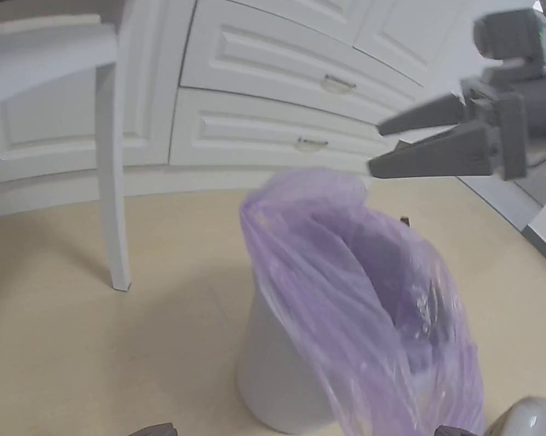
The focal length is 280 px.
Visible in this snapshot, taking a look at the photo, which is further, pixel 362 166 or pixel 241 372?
pixel 362 166

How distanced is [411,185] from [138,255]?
53.59 inches

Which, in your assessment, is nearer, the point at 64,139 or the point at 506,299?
the point at 64,139

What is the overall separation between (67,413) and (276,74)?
2.428 ft

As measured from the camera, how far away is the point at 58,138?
0.50m

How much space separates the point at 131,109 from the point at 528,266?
6.202 ft

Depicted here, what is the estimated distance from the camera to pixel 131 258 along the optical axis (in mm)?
518

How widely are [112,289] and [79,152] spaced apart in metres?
0.30

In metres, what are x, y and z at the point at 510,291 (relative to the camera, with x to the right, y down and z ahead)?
(0.973, 0.249, 0.903)

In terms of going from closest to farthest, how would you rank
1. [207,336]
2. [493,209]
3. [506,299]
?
[207,336]
[506,299]
[493,209]

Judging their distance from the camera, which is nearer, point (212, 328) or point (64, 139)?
point (212, 328)

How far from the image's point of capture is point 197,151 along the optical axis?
2.253 feet

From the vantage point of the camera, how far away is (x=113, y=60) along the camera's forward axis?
0.26 meters

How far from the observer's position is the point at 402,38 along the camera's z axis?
732 millimetres

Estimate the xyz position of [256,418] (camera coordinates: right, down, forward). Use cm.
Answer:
(-2.9, 27.5, 33.0)

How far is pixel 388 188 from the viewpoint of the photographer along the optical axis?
1261 millimetres

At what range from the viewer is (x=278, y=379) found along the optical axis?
255 mm

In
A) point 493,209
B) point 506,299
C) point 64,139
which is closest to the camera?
point 64,139

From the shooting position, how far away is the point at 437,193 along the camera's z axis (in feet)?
5.01

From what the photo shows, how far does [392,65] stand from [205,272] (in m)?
0.77

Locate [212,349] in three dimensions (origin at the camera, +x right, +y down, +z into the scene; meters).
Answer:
(-0.098, 0.200, 0.408)

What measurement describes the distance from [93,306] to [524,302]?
4.716 feet

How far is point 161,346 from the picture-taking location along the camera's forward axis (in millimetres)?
388
